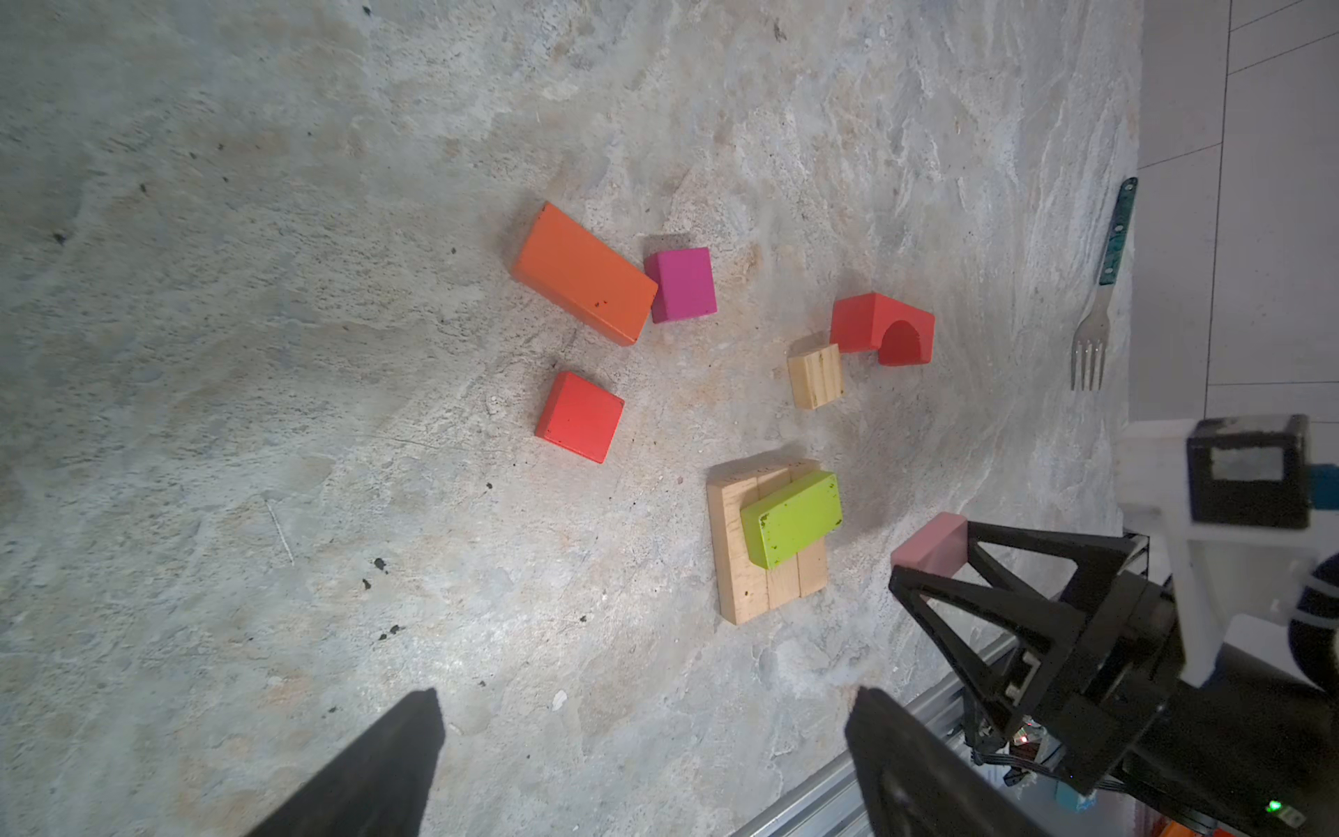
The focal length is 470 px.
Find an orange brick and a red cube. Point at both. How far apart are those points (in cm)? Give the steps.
Orange brick: at (583, 277), depth ≈ 20.0 cm
Red cube: at (583, 411), depth ≈ 20.5 cm
Gap in the image plane ≈ 5.3 cm
Depth gap = 20.5 − 20.0 = 0.5 cm
Total distance = √(gap in the image plane² + depth gap²) = √(5.3² + 0.5²) = 5.3 cm
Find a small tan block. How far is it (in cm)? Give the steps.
Pixel: (816, 367)
Edges: (812, 351), (822, 404)
Size in the image = √((822 − 812)² + (404 − 351)²) = 54 px
True size ≈ 3.0 cm
Distance from the camera = focal length × true size ÷ size in the image = 470 × 3.0 ÷ 54 = 26.1 cm
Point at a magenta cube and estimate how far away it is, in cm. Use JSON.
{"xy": [681, 268], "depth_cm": 22.3}
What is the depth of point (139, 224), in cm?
14.6
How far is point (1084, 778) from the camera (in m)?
0.195
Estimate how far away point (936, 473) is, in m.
0.366
